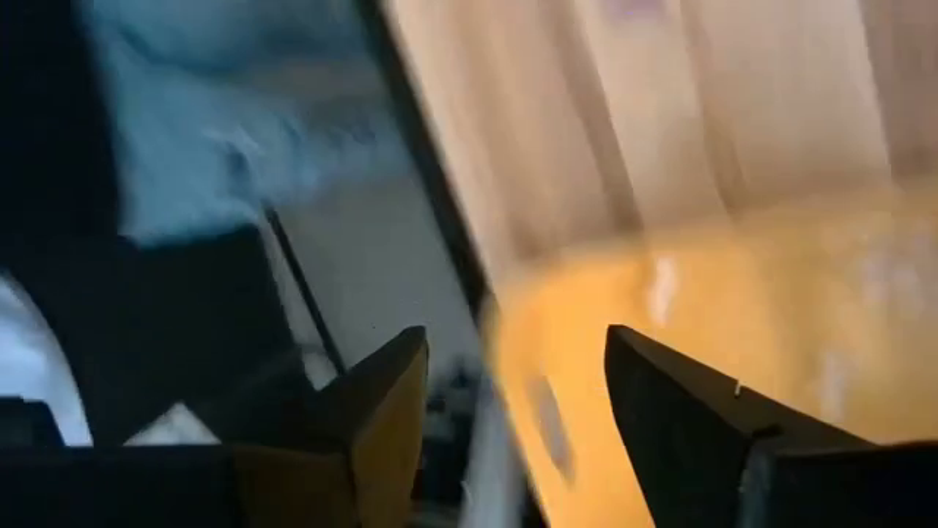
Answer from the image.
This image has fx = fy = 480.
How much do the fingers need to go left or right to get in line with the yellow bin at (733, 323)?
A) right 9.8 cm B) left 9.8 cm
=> A) right 9.8 cm
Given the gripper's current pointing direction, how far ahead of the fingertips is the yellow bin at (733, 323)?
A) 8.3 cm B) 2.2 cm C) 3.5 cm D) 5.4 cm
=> A) 8.3 cm
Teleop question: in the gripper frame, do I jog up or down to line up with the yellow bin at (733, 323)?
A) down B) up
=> A) down
